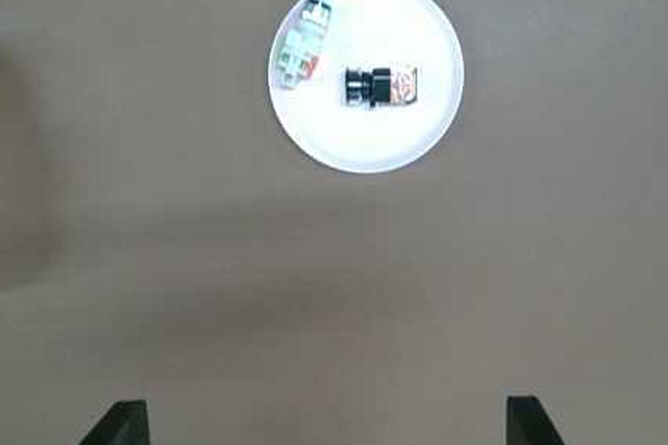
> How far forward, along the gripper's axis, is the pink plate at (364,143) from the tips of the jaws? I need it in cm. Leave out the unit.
44
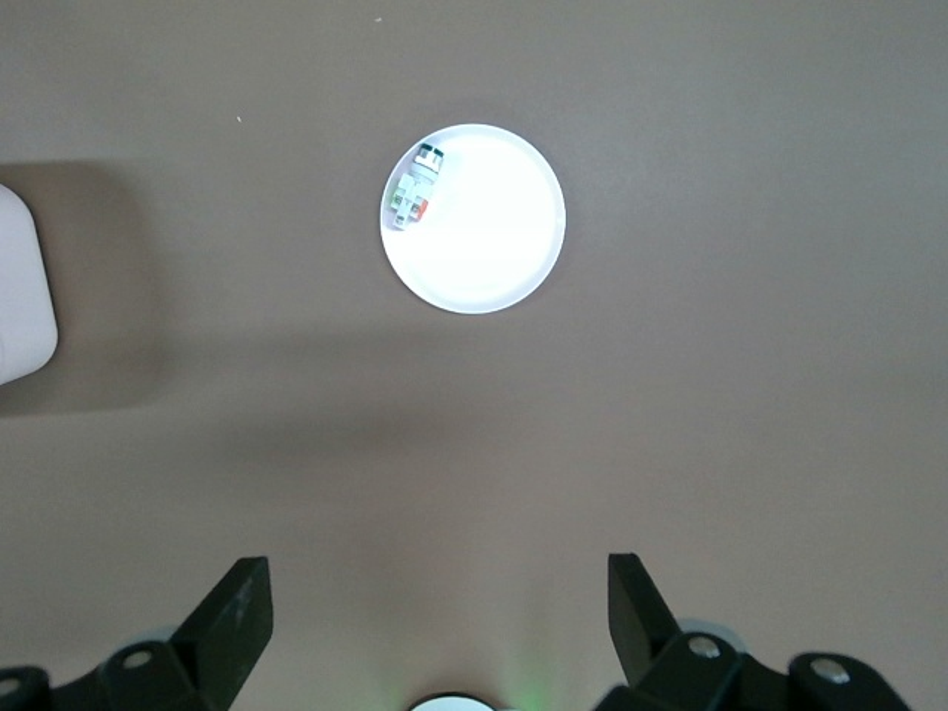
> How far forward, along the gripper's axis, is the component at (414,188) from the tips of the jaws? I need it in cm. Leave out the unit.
40
